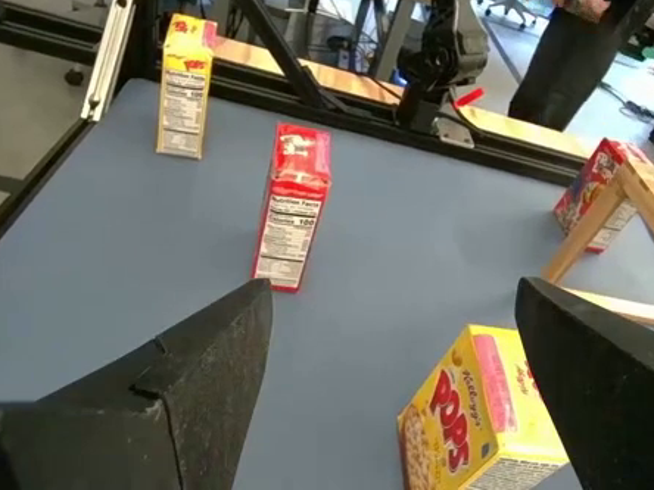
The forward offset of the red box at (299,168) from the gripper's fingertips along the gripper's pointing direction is 24 cm.
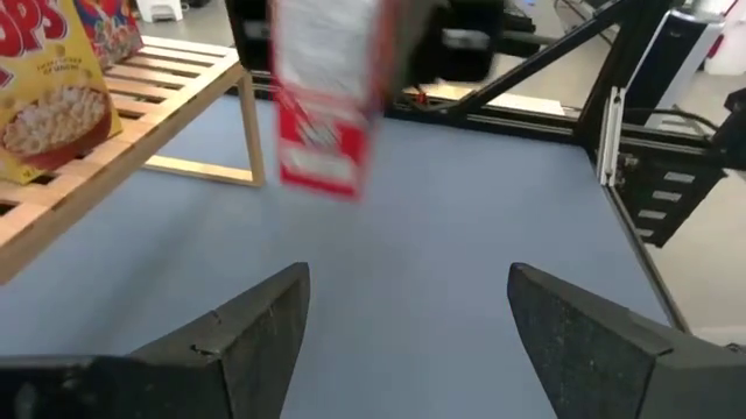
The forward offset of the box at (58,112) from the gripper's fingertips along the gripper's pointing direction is 12 cm.
